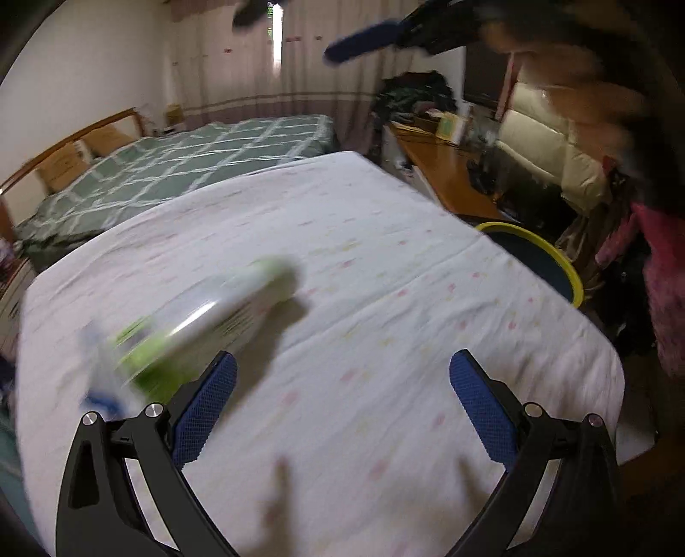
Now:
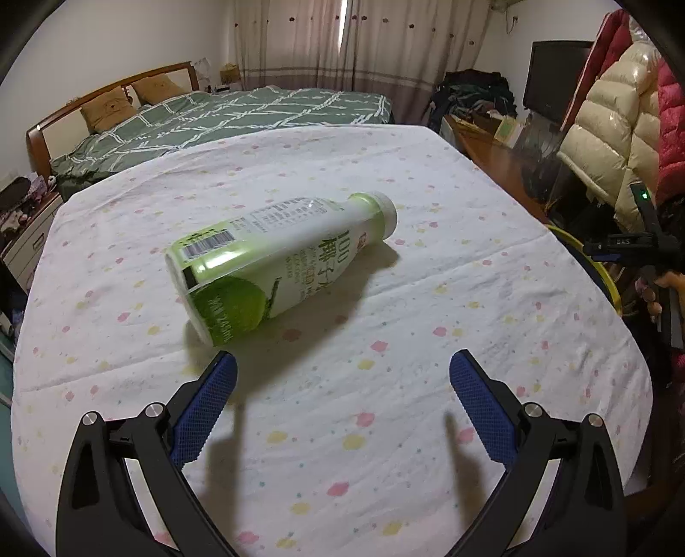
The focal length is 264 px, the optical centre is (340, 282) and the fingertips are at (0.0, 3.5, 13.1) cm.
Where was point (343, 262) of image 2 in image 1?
[247, 330]
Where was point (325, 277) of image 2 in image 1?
[232, 347]
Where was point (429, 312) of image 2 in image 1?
[337, 360]
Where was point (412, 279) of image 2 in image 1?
[322, 328]
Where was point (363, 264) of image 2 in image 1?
[274, 322]
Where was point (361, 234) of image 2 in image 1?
[259, 302]
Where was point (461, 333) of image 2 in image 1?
[370, 375]
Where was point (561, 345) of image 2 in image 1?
[492, 360]
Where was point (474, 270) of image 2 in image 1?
[388, 304]
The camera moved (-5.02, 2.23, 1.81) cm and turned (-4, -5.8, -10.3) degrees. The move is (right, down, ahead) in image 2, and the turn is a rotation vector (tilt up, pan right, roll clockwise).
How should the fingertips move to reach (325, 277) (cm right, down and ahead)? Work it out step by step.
Match in image 1: (232, 347)
Lens distortion: too large to triangulate
Depth by eye ~ 15.0 cm
Right of the camera = (x - centre x) * depth / focal length = (325 - 340) * 15.0 / 264 = -0.9 cm
Down from the camera = (y - centre y) * depth / focal length = (277 - 282) * 15.0 / 264 = -0.3 cm
Offset = (right, down, depth) - fingertips = (-0.9, -0.3, 15.0) - (0.0, 3.5, 13.1) = (-0.9, -3.8, 1.9) cm
Would the fingertips close on that exact spot? no
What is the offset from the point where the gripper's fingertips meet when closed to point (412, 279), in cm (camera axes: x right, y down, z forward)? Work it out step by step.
Match in image 1: (322, 328)
Lens distortion: small
With the camera's turn undone = (322, 328) rotated by (4, 5.8, 10.3) degrees = (342, 308)
Parallax in x = 342 - 412 = -70 px
Pixels from centre = 342 - 340 = 2 px
Depth = (focal length * move right - pixels from centre * move ahead) / parallax = (264 * (-5.02) - 2 * 1.81) / (-70) = (-1325.28 - 3.62) / (-70) = -1328.9 / (-70) = 19.0 cm
Right of the camera = (x - centre x) * depth / focal length = (412 - 340) * 19.0 / 264 = 5.2 cm
Down from the camera = (y - centre y) * depth / focal length = (279 - 282) * 19.0 / 264 = -0.2 cm
Offset = (right, down, depth) - fingertips = (5.2, -0.2, 19.0) - (0.0, 3.5, 13.1) = (5.2, -3.7, 5.9) cm
Would the fingertips close on that exact spot? no
